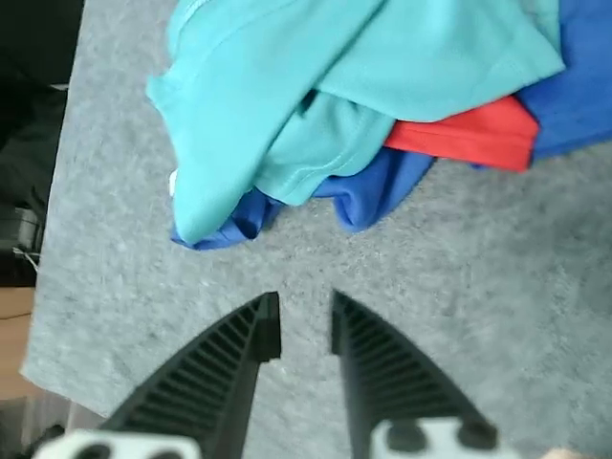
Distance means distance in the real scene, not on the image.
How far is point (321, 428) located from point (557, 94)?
22.4 cm

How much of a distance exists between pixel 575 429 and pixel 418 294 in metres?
0.094

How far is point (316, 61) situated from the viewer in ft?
0.655

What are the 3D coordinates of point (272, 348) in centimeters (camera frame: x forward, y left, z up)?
(12.1, 0.9, -3.3)

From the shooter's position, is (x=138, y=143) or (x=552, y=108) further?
(x=138, y=143)

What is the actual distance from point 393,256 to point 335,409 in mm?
98

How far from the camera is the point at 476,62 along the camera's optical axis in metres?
0.196

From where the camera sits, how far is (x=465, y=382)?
8.89 inches

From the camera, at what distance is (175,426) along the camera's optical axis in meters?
0.081

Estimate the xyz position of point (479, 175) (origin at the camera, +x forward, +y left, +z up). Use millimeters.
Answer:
(232, -94, 29)

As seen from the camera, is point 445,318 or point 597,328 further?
point 445,318

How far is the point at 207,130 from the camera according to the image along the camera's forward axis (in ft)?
0.702

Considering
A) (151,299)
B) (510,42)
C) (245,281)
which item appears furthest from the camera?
(151,299)

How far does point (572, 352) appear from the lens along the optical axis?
0.204 meters

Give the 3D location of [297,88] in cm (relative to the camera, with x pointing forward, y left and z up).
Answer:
(19.9, 0.3, 6.5)

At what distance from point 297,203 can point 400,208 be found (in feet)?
0.197

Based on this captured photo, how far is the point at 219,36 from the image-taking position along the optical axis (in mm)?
209

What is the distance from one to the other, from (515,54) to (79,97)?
0.371 metres

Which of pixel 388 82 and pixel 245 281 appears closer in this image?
pixel 388 82

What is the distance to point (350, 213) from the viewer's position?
0.226 m

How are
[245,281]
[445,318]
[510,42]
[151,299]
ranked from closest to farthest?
[510,42] < [445,318] < [245,281] < [151,299]

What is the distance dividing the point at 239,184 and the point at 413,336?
127mm

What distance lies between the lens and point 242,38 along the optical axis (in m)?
0.204
